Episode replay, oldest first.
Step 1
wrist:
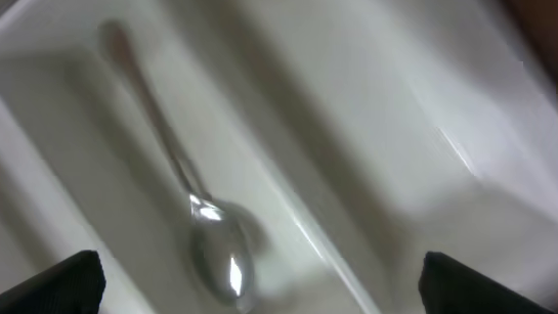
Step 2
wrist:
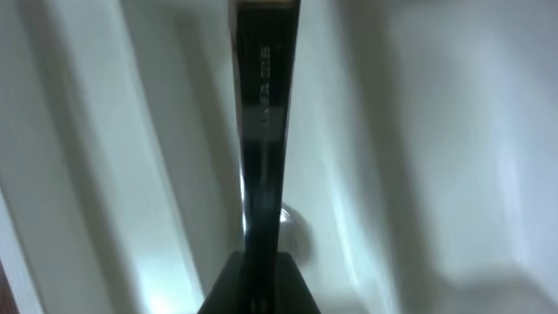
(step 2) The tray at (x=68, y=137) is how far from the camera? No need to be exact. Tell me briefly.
Somewhere near 9 in.
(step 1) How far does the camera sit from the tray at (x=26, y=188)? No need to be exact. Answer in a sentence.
Its depth is about 9 in.
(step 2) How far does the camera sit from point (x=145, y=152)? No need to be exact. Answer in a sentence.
It's 9 in away.
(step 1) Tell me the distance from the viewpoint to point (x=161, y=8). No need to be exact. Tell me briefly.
Roughly 7 in.
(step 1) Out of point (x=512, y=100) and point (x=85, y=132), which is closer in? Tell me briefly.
point (x=512, y=100)
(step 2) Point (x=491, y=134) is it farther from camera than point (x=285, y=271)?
Yep.
